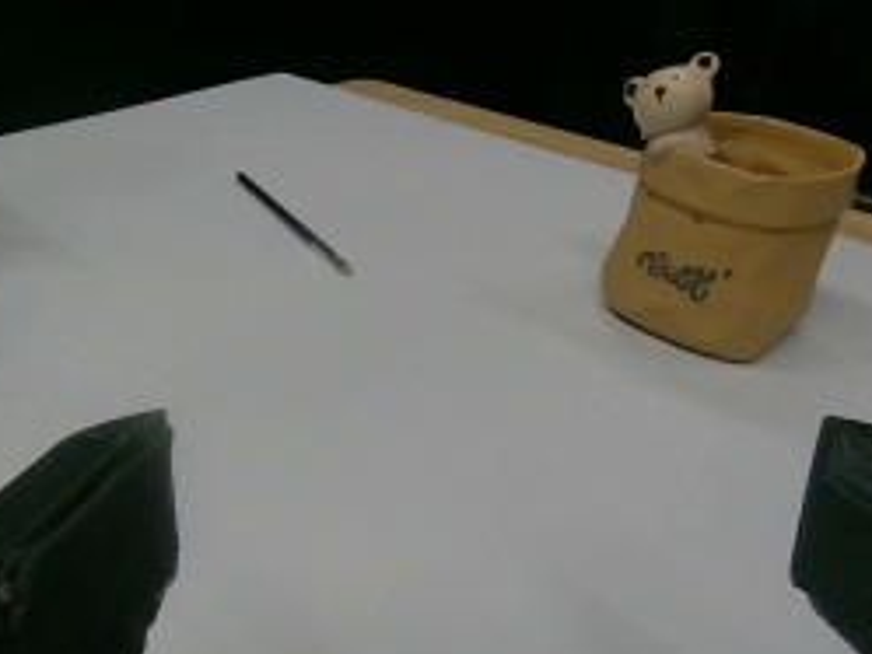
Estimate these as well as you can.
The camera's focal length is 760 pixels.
Ignore everything else; how wide is the tan fabric pouch (inches)? Number only.

2.9

Depth of the tan fabric pouch from the viewer (inches)? Number only.

11.1

